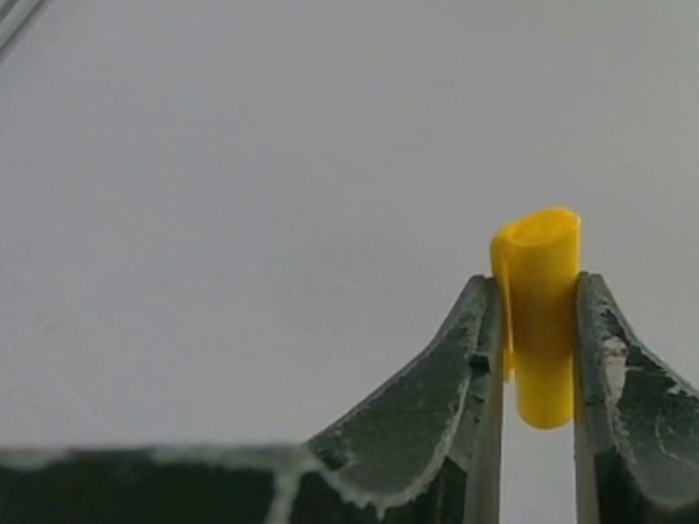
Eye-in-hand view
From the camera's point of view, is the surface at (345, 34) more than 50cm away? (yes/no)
yes
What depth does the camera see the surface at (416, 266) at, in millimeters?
856mm
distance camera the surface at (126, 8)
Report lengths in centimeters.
91.4cm
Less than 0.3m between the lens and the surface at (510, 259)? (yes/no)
yes
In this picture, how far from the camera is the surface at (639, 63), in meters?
0.826m
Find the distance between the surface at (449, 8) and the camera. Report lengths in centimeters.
86.1cm
